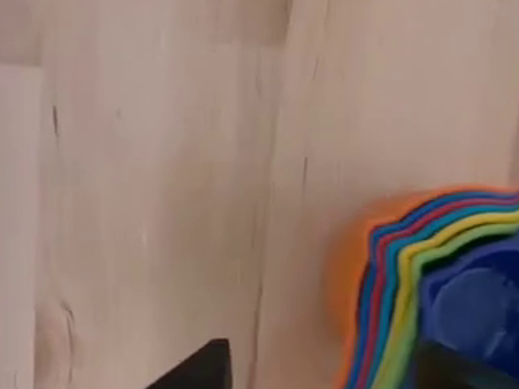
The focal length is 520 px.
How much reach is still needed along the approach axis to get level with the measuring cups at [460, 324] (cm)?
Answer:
around 6.4 cm
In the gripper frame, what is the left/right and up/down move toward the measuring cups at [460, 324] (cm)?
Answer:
5.1 cm to the right, 2.4 cm down
